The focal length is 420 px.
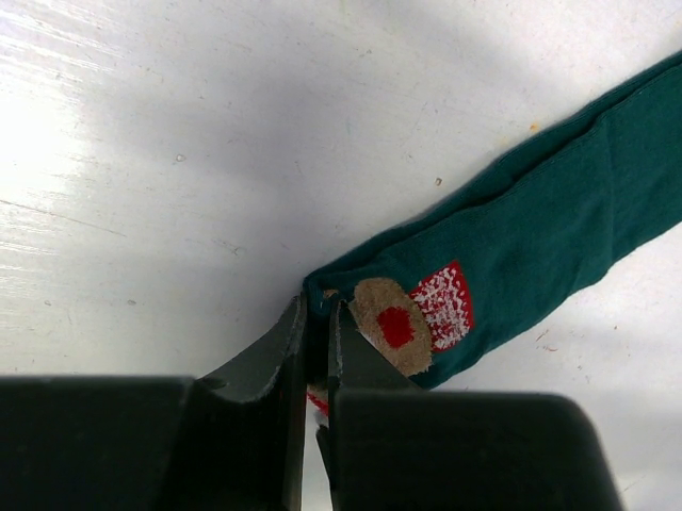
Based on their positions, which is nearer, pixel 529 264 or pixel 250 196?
pixel 250 196

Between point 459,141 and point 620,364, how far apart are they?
22.3 centimetres

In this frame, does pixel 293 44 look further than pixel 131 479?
Yes

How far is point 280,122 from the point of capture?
12.2cm

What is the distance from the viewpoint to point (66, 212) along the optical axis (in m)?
0.112

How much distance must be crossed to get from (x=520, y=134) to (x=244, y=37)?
0.346 ft

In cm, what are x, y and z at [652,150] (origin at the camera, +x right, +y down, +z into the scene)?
(13.6, -4.7, 17.9)

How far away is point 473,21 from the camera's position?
13.0 centimetres

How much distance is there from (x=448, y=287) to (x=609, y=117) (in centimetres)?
9.3

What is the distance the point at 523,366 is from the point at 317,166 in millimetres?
173

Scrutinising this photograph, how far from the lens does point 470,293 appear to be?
0.553 ft

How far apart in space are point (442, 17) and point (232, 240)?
0.094m

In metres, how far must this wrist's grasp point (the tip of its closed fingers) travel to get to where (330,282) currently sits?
0.009

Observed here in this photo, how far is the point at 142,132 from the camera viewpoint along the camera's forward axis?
0.110m

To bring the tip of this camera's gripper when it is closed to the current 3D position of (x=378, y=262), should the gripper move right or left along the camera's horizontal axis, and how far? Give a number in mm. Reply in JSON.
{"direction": "right", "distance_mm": 20}

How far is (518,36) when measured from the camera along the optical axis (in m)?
0.138

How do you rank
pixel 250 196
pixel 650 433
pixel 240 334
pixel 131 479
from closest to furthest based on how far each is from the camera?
pixel 131 479 → pixel 250 196 → pixel 240 334 → pixel 650 433

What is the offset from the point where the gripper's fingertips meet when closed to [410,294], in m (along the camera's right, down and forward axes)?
(0.033, -0.004, 0.010)

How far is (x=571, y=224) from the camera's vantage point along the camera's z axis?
0.177 meters

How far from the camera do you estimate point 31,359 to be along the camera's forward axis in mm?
127

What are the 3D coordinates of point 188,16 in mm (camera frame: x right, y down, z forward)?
(-37, -60, 102)

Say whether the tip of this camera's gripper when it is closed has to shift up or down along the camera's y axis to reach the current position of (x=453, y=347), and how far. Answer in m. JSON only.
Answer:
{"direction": "down", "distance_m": 0.020}

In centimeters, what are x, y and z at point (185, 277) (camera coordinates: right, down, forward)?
(-4.9, 0.6, 13.3)

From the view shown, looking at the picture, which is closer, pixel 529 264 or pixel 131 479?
pixel 131 479

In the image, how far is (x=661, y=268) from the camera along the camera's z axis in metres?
0.237

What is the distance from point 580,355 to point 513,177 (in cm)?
14.7

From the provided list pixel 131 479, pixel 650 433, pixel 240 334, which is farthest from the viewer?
pixel 650 433
